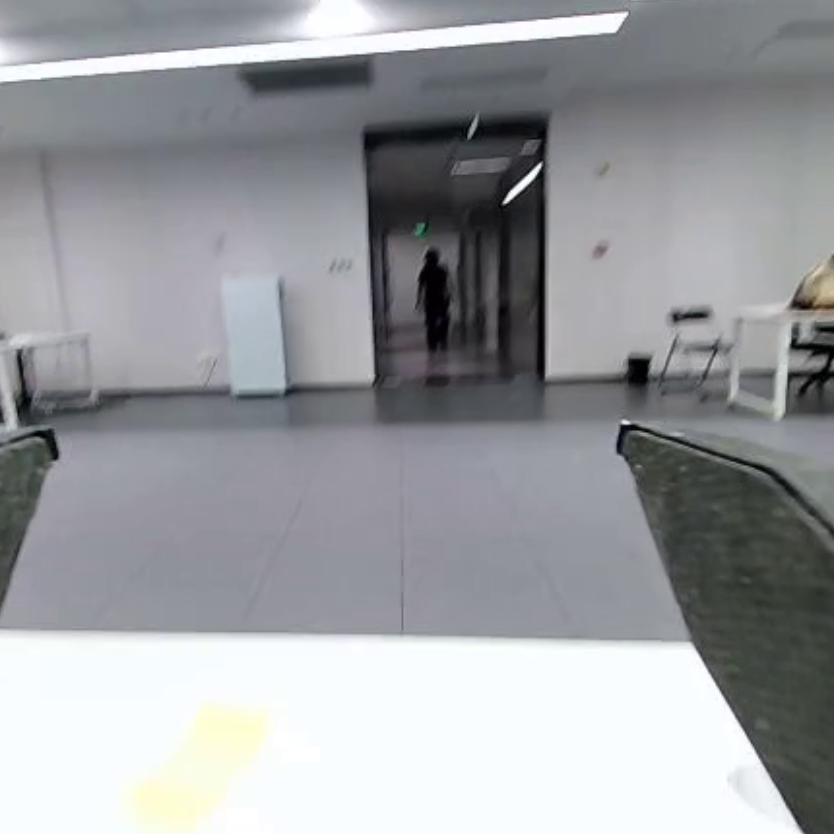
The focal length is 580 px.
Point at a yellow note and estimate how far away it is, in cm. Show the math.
Location: (185, 792)
Opposite edges: (152, 827), (248, 710)
Size in pixels = sqrt((248 - 152)^2 + (827 - 710)^2) = 151 px
Actual size: about 8.8 cm
Distance = focal length * actual size / size in pixels = 580 * 8.8 / 151 = 33.8 cm
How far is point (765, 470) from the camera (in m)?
0.065
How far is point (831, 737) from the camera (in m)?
0.056
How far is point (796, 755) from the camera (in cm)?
6.1
